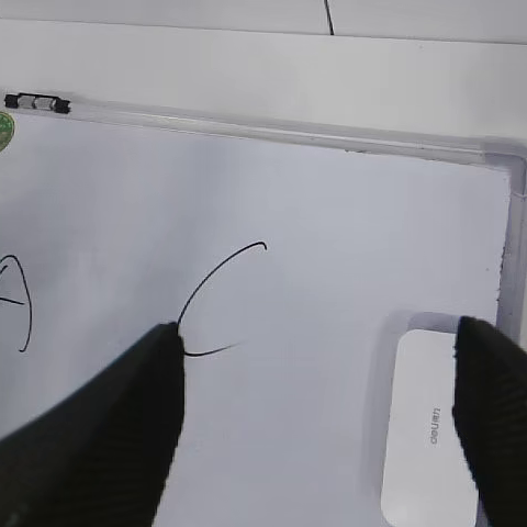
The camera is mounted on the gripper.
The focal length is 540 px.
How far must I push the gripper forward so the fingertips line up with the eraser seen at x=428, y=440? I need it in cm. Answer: 19.3 centimeters.
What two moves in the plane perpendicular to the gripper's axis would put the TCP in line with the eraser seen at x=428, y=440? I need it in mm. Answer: 84 millimeters to the right, then 216 millimeters down.
